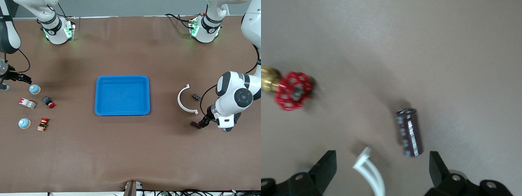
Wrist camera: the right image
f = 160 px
the capacitor located at <408, 131> horizontal side vs hand:
right
Vertical direction from the gripper axis to the capacitor located at <408, 131> in wrist view:
up
TCP to the capacitor located at <408, 131> along tool axis (cm):
4.6
